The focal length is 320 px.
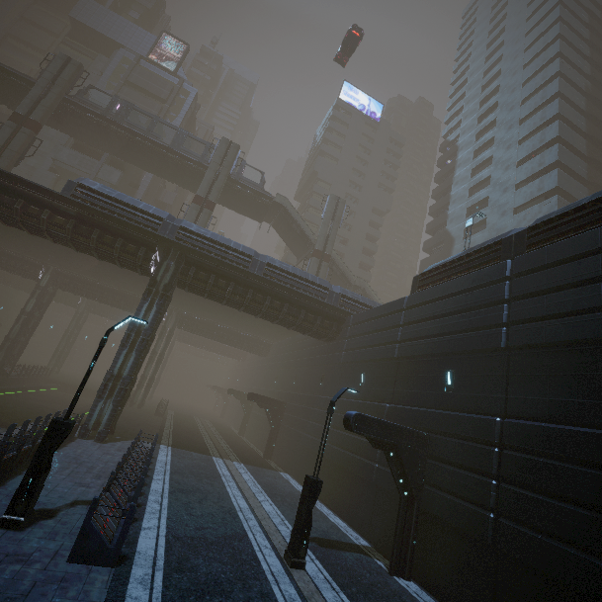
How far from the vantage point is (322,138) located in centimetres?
6125

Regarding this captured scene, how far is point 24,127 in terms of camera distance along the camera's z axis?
2844 centimetres

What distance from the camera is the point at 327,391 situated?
22.6 metres

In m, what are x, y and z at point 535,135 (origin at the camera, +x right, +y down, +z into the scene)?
(23.88, -16.82, 32.52)

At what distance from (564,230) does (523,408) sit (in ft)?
20.6

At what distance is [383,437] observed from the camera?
1177 cm

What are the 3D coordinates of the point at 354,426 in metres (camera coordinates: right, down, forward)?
(1.94, 4.58, 11.46)

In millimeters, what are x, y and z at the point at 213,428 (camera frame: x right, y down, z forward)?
(-10530, 15246, 37536)

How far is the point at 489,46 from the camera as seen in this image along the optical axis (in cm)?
4811

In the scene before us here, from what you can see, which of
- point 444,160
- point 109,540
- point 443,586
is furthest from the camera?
point 444,160

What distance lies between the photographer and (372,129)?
6596 cm

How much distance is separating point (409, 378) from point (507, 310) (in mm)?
5479

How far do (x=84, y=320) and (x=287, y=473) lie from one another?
43994 millimetres

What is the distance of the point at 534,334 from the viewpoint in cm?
1021

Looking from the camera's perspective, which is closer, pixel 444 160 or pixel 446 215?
pixel 446 215

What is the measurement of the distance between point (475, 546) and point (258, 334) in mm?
31958

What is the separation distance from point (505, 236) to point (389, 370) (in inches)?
325

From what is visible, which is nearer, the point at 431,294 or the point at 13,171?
the point at 431,294

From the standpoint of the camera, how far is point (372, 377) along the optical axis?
1814 centimetres

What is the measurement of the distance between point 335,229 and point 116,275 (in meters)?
24.2

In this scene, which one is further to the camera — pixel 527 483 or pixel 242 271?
pixel 242 271

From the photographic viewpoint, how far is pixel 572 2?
37.9 meters

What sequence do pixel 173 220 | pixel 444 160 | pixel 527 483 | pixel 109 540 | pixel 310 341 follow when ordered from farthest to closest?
1. pixel 444 160
2. pixel 310 341
3. pixel 173 220
4. pixel 527 483
5. pixel 109 540
